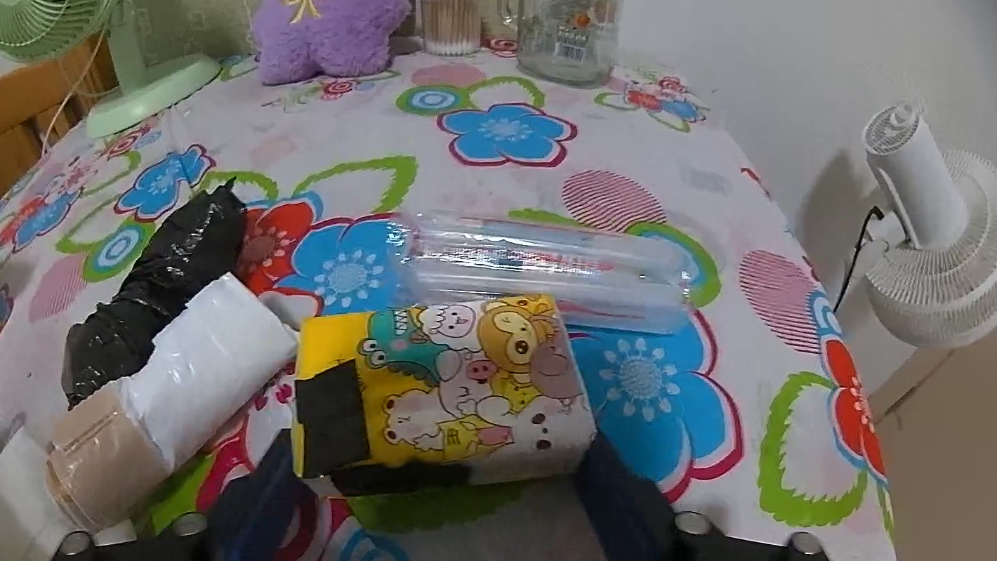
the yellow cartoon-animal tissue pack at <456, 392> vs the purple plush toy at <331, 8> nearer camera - the yellow cartoon-animal tissue pack
